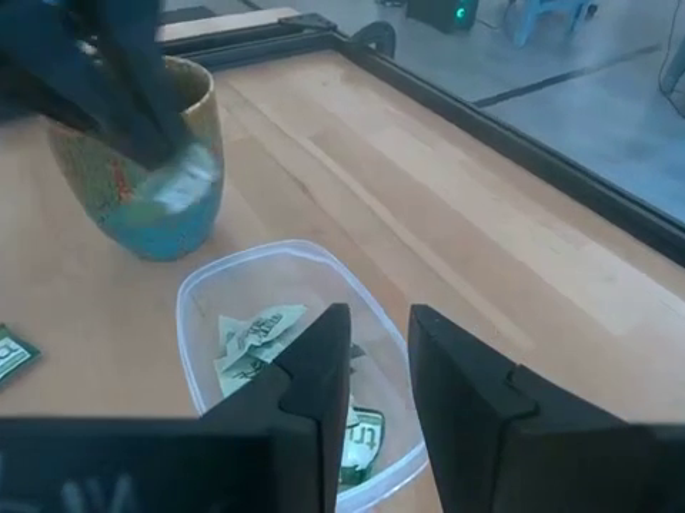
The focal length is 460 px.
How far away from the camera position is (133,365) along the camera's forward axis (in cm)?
26.3

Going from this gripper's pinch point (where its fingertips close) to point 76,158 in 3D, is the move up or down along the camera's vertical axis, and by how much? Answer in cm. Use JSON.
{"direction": "up", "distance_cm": 7.2}

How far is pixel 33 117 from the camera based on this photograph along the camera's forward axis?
0.47m

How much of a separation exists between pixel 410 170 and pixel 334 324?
353mm

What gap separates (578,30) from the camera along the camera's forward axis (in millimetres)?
3211

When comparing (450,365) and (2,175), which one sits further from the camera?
(2,175)

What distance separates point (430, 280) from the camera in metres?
0.32

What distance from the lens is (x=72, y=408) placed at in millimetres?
242

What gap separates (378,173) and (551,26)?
3627mm

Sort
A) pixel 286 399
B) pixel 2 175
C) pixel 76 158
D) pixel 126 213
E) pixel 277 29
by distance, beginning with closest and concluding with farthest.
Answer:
pixel 286 399, pixel 76 158, pixel 126 213, pixel 2 175, pixel 277 29

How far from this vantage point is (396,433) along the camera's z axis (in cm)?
23.4

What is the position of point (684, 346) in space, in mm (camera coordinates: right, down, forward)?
(215, 57, 290)

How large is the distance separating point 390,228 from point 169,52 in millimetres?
393

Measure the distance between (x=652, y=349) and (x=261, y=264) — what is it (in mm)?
248

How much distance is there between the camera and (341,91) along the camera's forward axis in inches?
21.51

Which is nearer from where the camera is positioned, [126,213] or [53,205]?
[126,213]

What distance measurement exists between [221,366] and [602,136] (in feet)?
8.61

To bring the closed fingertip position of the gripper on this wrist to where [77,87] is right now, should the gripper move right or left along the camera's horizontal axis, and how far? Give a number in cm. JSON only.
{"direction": "left", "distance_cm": 10.2}

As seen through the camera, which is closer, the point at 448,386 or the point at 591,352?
the point at 448,386

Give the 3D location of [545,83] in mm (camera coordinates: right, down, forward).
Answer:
(1235, -1054, 2803)

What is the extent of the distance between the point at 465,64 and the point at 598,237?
9.509 feet

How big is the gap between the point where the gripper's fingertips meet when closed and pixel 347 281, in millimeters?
161

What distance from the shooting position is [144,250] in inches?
12.09

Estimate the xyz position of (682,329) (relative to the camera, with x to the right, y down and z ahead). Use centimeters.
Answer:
(22.1, 4.8, 30.0)

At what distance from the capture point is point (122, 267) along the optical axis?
0.32 m

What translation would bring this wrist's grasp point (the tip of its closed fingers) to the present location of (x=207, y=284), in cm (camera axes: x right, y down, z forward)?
(-8.5, -0.3, 15.0)

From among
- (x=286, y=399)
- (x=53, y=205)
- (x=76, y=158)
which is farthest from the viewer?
(x=53, y=205)
